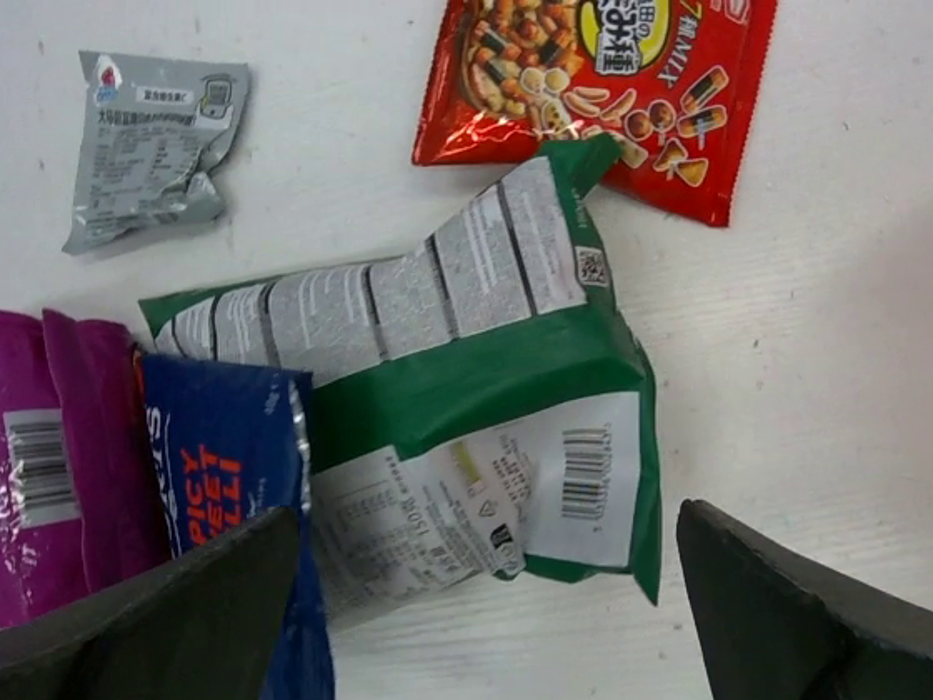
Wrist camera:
What's the distance from my viewpoint to the silver-grey packet @ 164,117 in meters? Round it. 0.32
Are my fingertips within 0.48 meters of the red packet @ 655,74? Write 1 for yes and 0 for no. 1
Quick one: lateral offset from the jaws to the magenta packet @ 70,512 in meters? Round it. Count right as positive. -0.18
Must the end effector translate rightward to align with the dark blue packet @ 225,424? Write 1 for yes and 0 for no. 0
